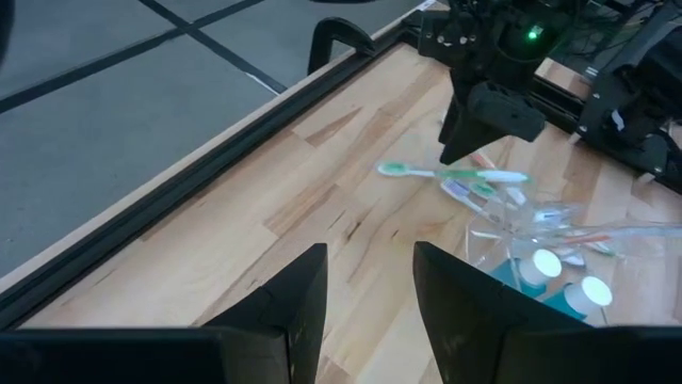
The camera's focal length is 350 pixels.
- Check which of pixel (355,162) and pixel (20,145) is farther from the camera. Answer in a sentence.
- Between pixel (355,162) and pixel (20,145), the greater distance from the camera belongs to pixel (20,145).
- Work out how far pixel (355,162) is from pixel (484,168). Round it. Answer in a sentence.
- The vector from pixel (355,162) to pixel (484,168) has a length of 17 centimeters.
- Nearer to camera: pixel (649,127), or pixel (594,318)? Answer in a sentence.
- Pixel (649,127) and pixel (594,318) differ in depth, and the closer of them is pixel (594,318).
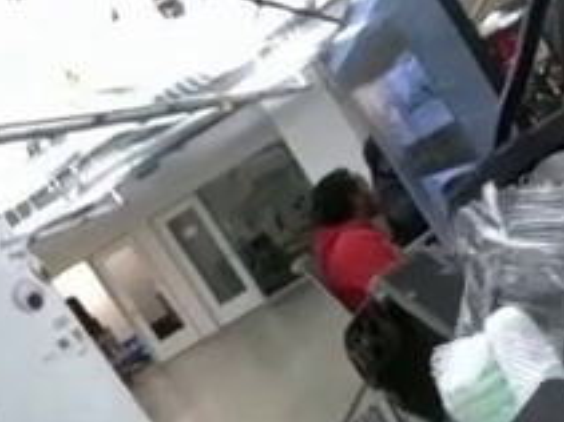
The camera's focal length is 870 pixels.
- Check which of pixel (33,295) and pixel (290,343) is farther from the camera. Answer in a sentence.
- Between pixel (33,295) and pixel (290,343), the greater distance from the camera belongs to pixel (290,343).
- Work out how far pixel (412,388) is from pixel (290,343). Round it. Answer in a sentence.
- The vector from pixel (412,388) to pixel (290,343) has a length of 498 centimeters.
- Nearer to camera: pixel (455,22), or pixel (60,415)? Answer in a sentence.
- Pixel (455,22) and pixel (60,415) differ in depth, and the closer of them is pixel (455,22).
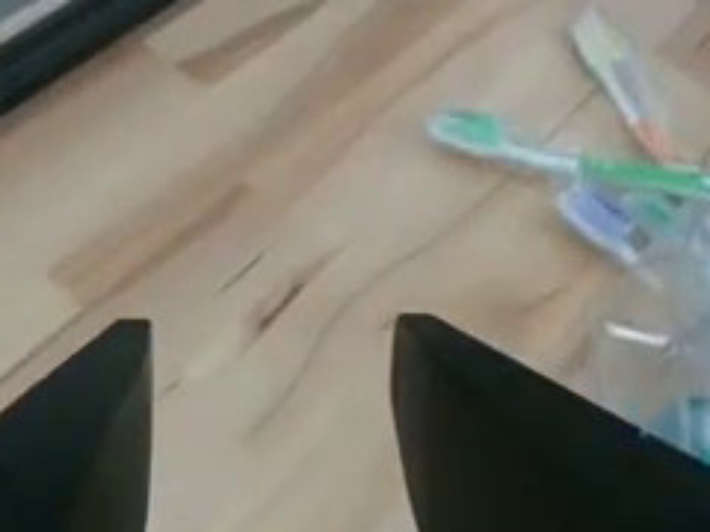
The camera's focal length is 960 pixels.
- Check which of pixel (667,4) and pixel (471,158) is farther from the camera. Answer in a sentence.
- Between pixel (667,4) and pixel (471,158), the greater distance from the camera belongs to pixel (667,4).
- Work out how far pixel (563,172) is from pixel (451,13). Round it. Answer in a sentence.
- The vector from pixel (563,172) to pixel (451,13) has a length of 11 centimeters.
